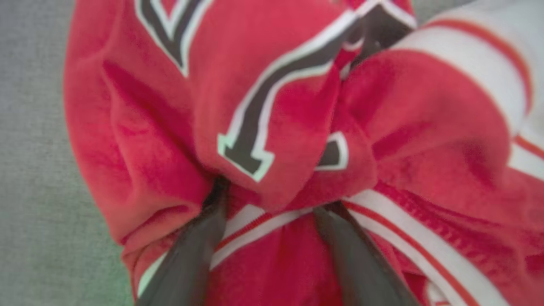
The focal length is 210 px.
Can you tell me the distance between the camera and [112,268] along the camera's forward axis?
0.320ft

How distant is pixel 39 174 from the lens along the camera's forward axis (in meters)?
0.10

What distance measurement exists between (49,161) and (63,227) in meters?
0.04

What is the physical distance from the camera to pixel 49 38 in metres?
0.11

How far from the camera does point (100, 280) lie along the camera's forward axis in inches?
3.81

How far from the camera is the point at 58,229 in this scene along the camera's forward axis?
3.91 inches

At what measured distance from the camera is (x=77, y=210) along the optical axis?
10.0 cm

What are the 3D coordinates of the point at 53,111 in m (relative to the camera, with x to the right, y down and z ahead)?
(-0.116, -0.019, 0.107)

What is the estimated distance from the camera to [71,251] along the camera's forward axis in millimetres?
98

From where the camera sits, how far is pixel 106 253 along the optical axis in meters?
0.10

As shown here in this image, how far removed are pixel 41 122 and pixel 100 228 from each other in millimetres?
67

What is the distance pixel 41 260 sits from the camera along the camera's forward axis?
9.8 centimetres

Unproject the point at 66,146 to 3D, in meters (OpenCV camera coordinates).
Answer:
(-0.105, 0.000, 0.104)

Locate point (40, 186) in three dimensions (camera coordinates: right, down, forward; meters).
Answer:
(-0.118, 0.020, 0.102)
